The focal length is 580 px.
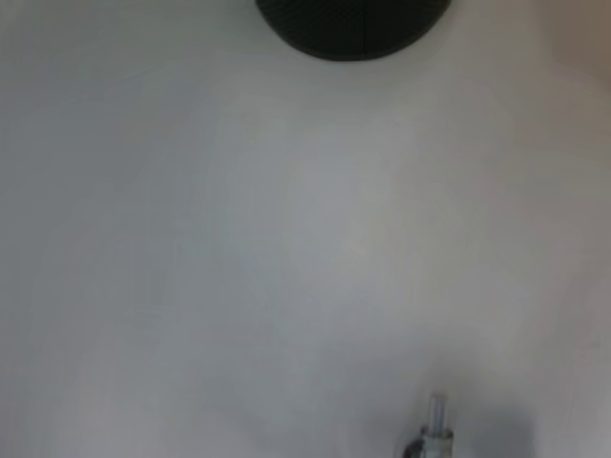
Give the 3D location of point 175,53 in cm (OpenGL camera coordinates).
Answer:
(-5.2, 6.7, -22.0)

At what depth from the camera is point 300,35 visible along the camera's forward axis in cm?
19.7

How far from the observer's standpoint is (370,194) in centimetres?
20.8

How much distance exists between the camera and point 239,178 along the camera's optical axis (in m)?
0.214

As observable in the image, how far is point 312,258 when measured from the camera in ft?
0.686

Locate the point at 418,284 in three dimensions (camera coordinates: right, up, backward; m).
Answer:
(0.038, -0.019, -0.204)

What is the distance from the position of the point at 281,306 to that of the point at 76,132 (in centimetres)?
10.3

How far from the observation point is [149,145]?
219mm

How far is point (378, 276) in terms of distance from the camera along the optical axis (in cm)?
20.6

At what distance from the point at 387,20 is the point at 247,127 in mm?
64

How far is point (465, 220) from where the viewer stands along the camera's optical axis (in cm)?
20.4

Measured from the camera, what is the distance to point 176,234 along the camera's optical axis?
8.47 inches

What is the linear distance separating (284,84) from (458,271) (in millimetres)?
93

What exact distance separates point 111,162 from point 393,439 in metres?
0.144

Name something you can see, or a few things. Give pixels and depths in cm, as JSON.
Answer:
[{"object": "pen holder", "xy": [354, 24], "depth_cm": 18.1}]
